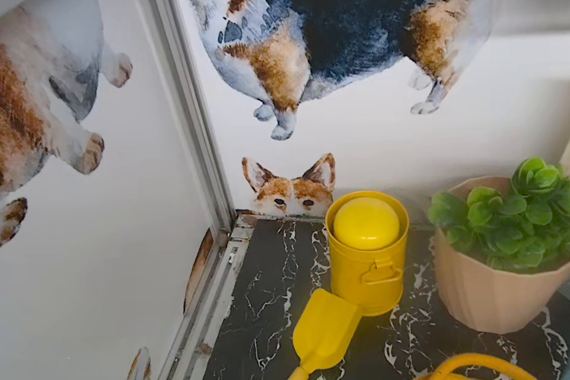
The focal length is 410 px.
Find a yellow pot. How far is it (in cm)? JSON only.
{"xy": [366, 272], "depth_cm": 45.3}
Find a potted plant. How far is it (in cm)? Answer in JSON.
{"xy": [510, 236], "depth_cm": 37.7}
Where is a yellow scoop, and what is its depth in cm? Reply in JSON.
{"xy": [325, 328], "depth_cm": 48.5}
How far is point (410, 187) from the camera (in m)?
0.57
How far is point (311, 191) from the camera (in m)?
0.62
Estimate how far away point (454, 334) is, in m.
0.48
